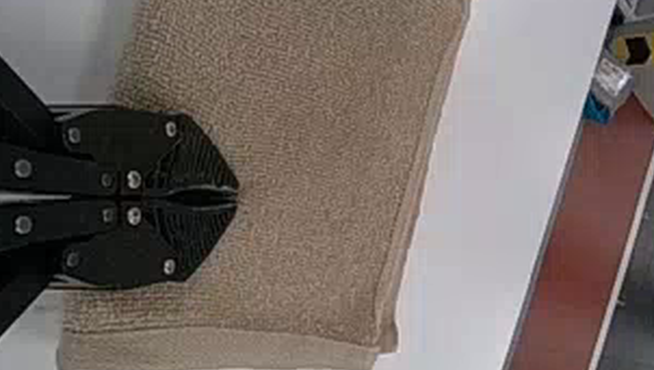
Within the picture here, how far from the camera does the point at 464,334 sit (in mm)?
315

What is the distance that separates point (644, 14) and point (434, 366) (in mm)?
2193

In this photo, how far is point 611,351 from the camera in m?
2.276

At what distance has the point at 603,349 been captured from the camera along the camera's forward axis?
2215 mm

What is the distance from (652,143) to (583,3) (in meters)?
2.391

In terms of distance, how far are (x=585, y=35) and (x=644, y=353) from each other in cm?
296.9

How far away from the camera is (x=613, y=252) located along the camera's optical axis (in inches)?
84.03

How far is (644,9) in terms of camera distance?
1863 millimetres

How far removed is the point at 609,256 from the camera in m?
2.122

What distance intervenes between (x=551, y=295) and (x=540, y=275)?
137 mm

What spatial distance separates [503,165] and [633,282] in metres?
2.550

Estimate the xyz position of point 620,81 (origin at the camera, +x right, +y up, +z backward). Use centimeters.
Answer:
(117.0, 41.7, -177.0)

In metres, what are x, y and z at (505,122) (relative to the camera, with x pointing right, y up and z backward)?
(0.120, 0.042, -0.306)

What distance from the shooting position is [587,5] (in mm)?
342

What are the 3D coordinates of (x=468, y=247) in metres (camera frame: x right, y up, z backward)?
(0.095, -0.042, -0.305)

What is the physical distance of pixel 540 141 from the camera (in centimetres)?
33.3

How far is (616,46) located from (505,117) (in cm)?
199.9

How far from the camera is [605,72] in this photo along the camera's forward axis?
1.766 meters
